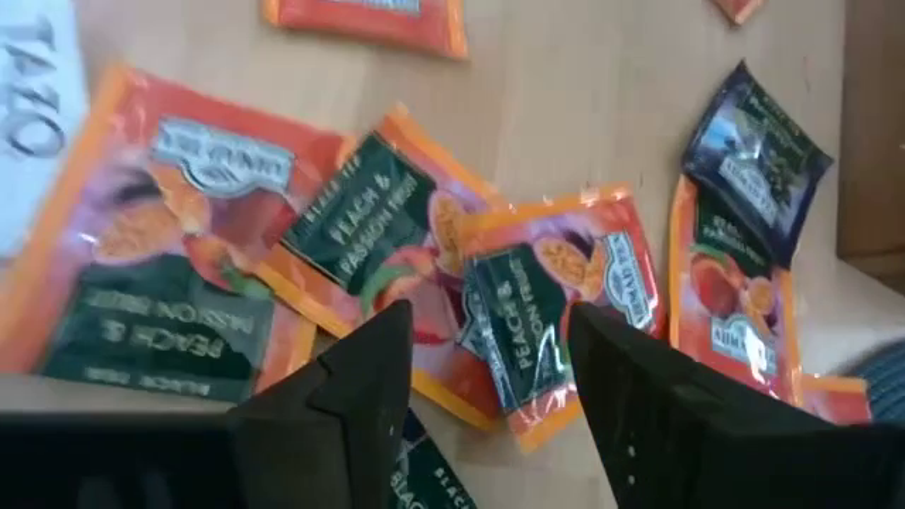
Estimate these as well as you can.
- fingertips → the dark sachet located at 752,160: 150 mm.
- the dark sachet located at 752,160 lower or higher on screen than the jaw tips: Higher.
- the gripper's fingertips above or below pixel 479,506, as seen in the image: Above.
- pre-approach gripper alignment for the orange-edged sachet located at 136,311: 81 mm left, 7 mm up.
